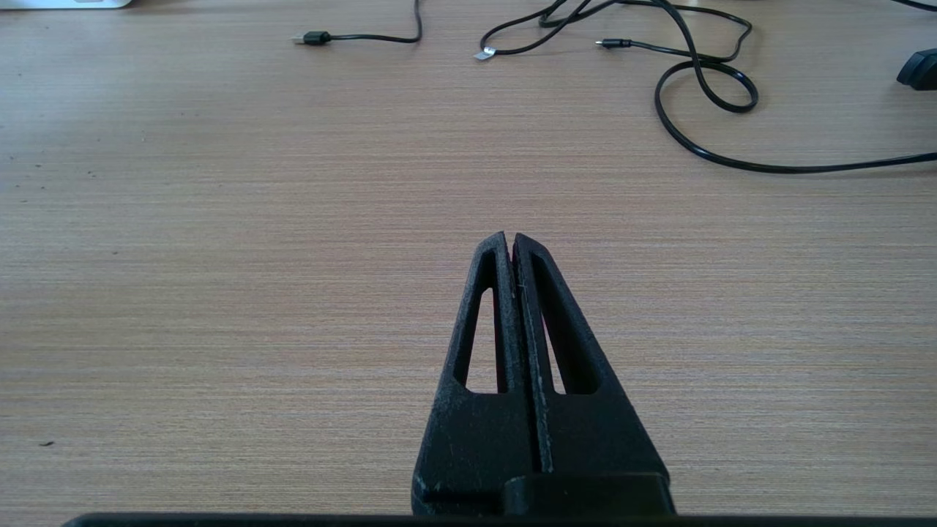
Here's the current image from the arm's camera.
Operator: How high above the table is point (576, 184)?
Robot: 0.000 m
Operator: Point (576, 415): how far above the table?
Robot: 0.106 m
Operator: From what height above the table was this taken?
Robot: 0.180 m
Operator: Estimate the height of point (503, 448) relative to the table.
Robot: 0.109 m
